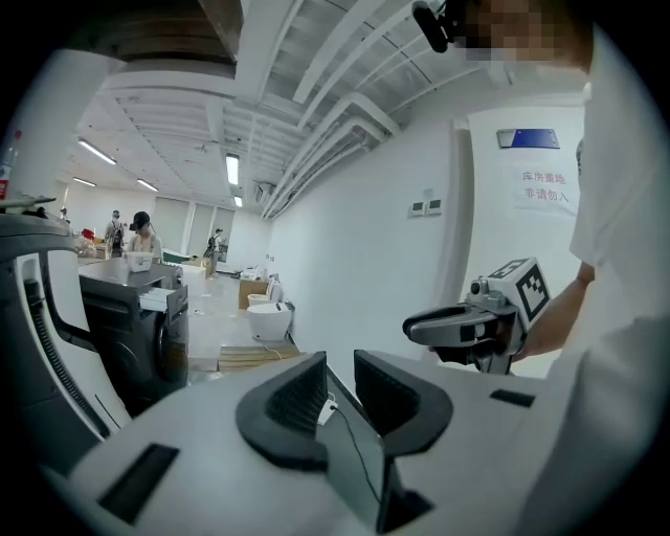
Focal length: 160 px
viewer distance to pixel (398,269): 92 cm.
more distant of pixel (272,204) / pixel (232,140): Pixel (272,204).
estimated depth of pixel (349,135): 127 cm.
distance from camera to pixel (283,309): 231 cm.
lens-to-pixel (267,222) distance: 485 cm.
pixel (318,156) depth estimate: 155 cm.
